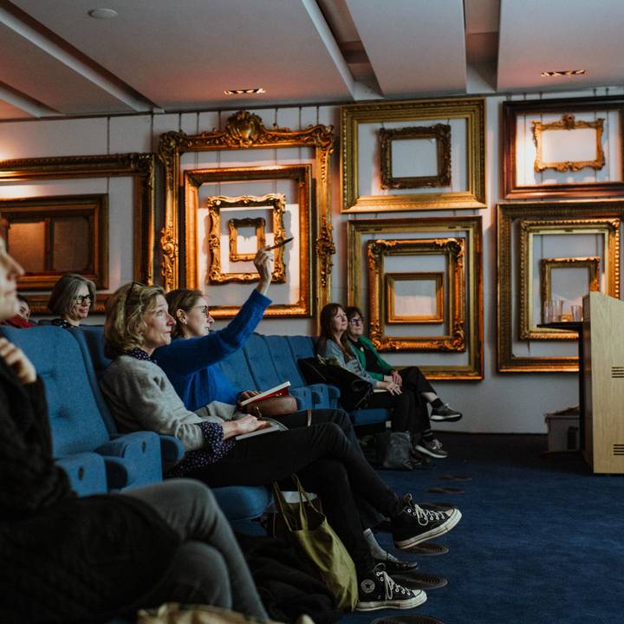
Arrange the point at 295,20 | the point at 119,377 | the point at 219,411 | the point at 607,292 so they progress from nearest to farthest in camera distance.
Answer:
1. the point at 119,377
2. the point at 219,411
3. the point at 295,20
4. the point at 607,292

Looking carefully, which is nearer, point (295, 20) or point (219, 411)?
point (219, 411)

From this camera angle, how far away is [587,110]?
7543mm

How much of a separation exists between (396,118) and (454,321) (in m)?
1.85

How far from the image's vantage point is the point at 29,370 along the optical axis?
5.50 ft

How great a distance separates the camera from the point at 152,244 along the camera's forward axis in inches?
318

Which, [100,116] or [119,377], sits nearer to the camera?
[119,377]

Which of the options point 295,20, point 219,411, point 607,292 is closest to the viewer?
point 219,411

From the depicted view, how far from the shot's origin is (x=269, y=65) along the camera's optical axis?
6.94 meters

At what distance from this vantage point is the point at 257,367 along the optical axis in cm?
494

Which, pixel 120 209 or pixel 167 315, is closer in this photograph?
pixel 167 315

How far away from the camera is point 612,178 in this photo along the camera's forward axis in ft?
24.5

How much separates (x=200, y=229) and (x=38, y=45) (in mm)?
2226

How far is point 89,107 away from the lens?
809cm

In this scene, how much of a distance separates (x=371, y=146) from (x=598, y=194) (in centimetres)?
197

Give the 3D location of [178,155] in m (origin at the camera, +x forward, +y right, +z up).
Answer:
(8.06, -1.20, 1.42)

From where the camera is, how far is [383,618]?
8.82ft

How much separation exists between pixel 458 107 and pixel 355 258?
157cm

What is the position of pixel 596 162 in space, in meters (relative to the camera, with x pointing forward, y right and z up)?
(7.47, 2.39, 1.25)

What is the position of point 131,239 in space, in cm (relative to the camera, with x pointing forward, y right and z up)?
(813, -165, 66)

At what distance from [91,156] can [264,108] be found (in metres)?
1.65

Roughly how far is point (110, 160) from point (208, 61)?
178cm

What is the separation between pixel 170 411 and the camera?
8.82 feet
